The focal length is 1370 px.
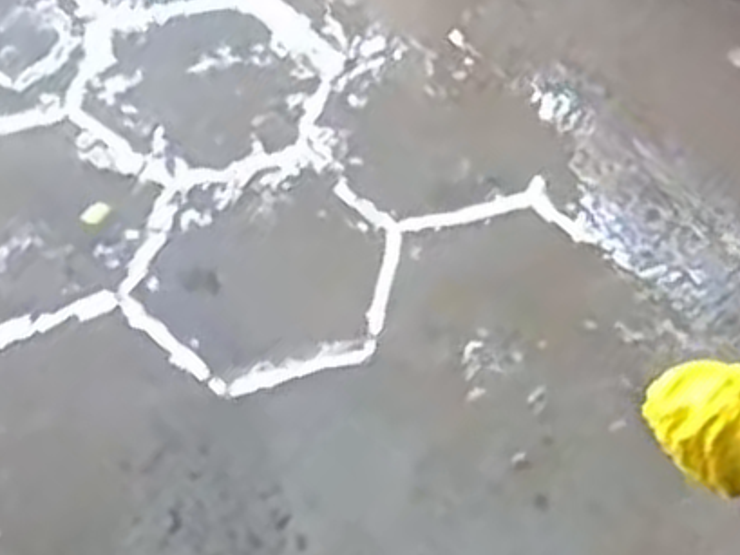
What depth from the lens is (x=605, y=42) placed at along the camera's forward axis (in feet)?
6.277

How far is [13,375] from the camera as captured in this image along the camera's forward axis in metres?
1.590

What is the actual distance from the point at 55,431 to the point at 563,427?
0.590 metres

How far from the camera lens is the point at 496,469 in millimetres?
1571

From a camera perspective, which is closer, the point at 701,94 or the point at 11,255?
the point at 11,255

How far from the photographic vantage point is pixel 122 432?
5.149 feet

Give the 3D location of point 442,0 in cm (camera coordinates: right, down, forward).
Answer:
(10.2, -39.3, 195.2)

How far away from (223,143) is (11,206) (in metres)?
0.291

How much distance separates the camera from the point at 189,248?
67.74 inches

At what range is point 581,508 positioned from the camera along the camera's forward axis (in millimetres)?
1546

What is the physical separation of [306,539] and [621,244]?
54.6cm

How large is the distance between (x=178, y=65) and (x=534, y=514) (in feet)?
2.566

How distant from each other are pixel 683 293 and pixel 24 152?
86.8cm

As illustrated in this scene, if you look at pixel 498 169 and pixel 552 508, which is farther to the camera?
pixel 498 169

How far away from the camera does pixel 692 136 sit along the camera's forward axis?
1.818m

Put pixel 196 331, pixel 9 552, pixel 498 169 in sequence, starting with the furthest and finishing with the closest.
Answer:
pixel 498 169
pixel 196 331
pixel 9 552

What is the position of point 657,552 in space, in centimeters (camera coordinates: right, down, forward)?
(31.5, 30.2, 152.4)

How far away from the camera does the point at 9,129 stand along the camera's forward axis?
5.911 feet

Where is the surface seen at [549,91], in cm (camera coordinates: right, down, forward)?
(23.8, -24.9, 184.4)

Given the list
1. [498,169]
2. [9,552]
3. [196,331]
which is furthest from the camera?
[498,169]

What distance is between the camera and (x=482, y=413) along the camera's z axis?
1.610 meters

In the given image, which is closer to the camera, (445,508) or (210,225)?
(445,508)

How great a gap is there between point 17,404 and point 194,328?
0.759ft
